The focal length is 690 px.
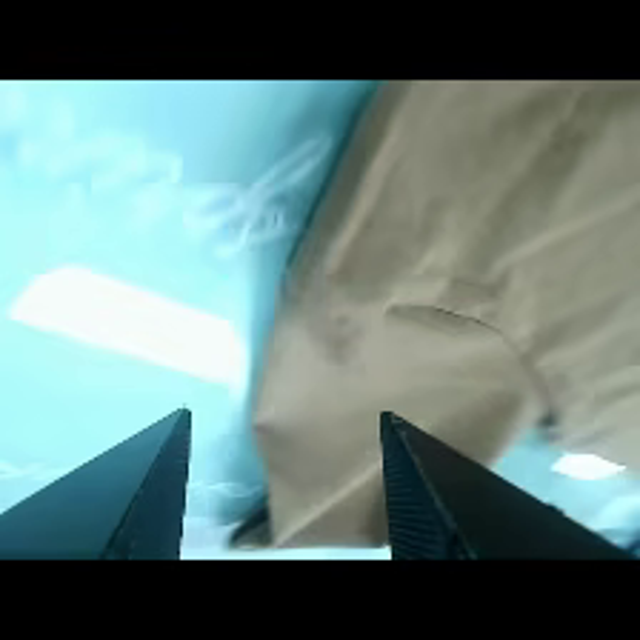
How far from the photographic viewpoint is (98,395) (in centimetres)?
23.2

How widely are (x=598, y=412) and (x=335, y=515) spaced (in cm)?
18.6

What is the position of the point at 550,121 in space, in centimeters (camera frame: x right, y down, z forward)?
(8.5, -7.1, 23.2)

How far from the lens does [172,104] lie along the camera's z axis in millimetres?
174

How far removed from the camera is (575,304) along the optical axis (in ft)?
1.07

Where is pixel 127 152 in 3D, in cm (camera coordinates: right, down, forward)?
(-4.4, -4.6, 17.7)

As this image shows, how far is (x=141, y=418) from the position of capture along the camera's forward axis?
24.8 cm

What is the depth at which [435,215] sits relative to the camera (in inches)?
9.37

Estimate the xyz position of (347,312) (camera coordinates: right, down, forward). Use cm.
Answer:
(1.8, -0.7, 25.1)

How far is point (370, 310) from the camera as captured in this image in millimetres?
256

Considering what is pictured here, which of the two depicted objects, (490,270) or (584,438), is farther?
(584,438)

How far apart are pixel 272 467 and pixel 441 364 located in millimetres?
88

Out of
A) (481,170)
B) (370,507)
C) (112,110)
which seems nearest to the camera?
(112,110)

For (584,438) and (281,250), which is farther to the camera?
(584,438)

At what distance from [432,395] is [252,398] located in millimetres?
100

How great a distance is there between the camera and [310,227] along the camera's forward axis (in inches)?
8.74

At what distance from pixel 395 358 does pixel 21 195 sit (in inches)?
6.48

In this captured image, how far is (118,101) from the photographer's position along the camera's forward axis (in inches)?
6.59

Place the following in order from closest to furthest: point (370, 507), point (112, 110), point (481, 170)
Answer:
point (112, 110), point (481, 170), point (370, 507)

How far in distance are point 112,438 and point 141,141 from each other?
11.8 cm

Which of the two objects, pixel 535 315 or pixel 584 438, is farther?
pixel 584 438

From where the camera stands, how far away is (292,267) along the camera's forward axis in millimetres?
230

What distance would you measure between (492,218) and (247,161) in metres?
0.10
